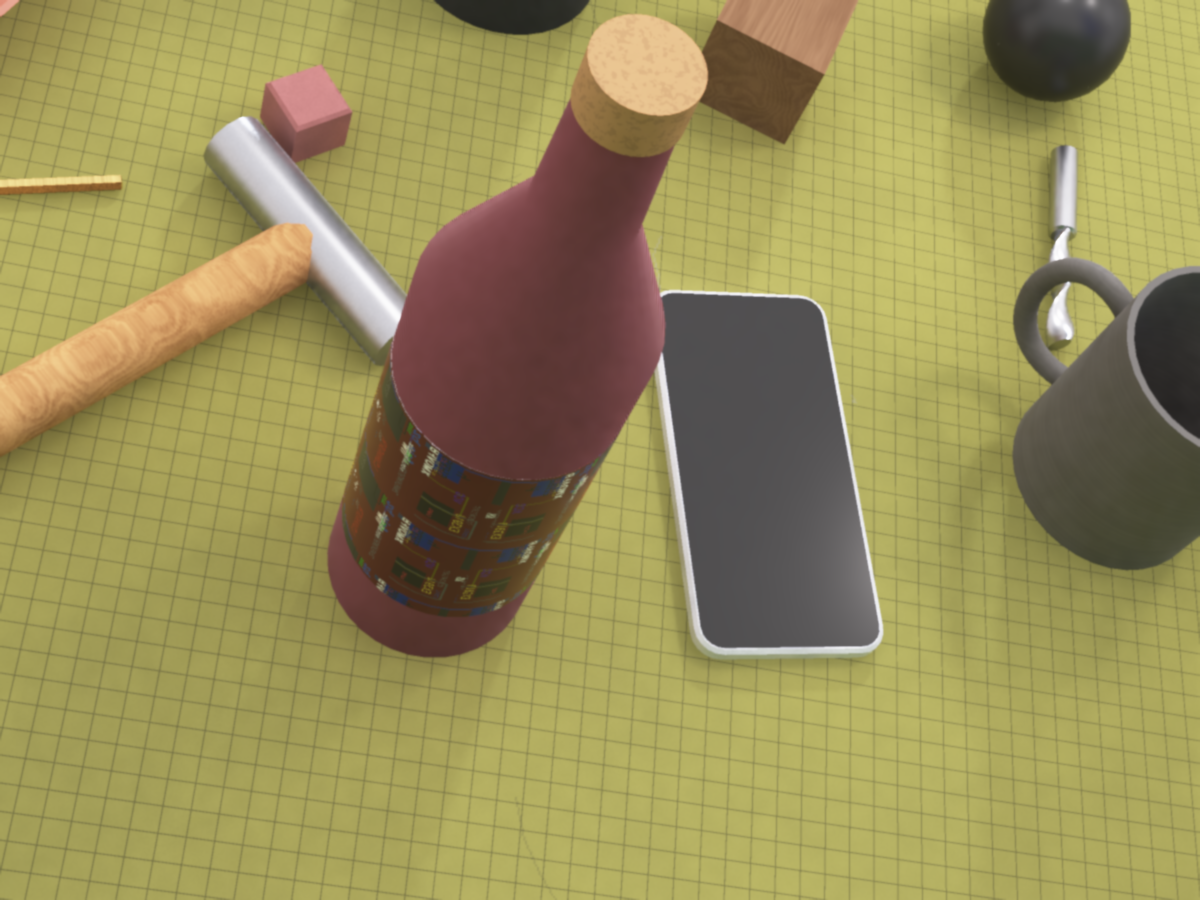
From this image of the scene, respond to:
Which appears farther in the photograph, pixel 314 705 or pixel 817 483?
pixel 817 483

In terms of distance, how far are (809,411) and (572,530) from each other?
4.53 inches

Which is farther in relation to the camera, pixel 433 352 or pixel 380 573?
pixel 380 573

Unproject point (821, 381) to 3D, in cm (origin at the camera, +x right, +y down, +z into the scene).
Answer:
(9.1, -2.8, 79.2)

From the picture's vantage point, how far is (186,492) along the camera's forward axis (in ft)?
2.320

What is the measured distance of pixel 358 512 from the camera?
0.647m

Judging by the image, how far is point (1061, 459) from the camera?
2.529ft

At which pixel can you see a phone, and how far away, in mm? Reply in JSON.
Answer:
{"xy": [763, 480], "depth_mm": 763}

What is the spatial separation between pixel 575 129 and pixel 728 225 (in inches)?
14.14

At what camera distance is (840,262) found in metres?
0.833

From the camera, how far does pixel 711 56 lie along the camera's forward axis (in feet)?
2.717

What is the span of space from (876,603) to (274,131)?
308 millimetres

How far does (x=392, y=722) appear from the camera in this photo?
68.7 cm

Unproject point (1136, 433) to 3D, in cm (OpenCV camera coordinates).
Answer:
(20.3, -0.6, 72.7)

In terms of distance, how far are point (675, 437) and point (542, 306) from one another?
25.1 cm

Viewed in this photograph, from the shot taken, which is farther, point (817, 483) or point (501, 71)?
point (501, 71)

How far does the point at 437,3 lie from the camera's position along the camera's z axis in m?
0.841

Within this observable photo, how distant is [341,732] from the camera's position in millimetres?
681
